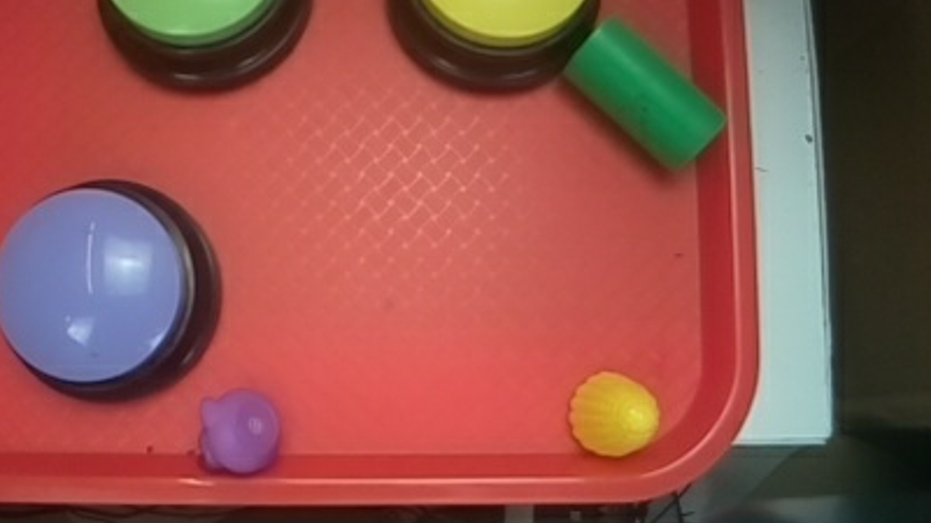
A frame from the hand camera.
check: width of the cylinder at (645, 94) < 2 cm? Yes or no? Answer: No
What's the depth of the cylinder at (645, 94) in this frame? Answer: It's about 0.287 m away.
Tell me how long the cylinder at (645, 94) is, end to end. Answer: around 0.060 m
